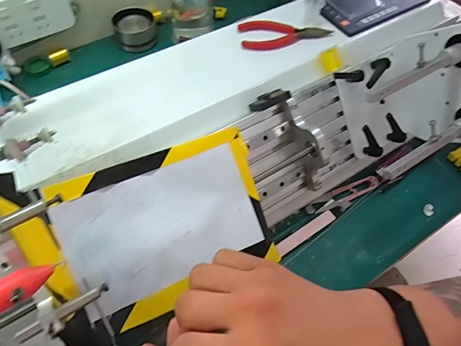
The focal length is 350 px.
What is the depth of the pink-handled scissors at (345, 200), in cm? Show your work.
Edges: (308, 214), (376, 177)
Actual span across the view ≈ 10.7 cm
Apparent span = √((376 − 308)² + (214 − 177)²) = 77 px
Distance from the camera = focal length × actual span ÷ apparent span = 350 × 10.7 ÷ 77 = 48.6 cm
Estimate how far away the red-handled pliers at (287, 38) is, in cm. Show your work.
Edges: (238, 31), (333, 31)
Actual span across the view ≈ 12.3 cm
Apparent span = 333 − 238 = 95 px
Distance from the camera = focal length × actual span ÷ apparent span = 350 × 12.3 ÷ 95 = 45.3 cm
